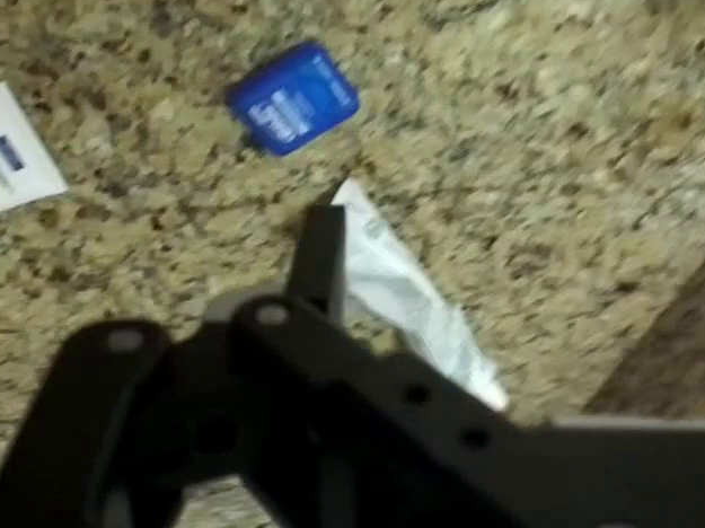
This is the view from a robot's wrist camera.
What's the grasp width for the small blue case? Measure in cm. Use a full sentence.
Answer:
The breadth of the small blue case is about 5.2 cm.
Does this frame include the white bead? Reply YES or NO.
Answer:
NO
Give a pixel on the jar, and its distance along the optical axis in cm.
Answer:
I don't see the jar anywhere in the frame.
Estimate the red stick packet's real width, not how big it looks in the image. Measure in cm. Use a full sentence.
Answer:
I don't see a red stick packet.
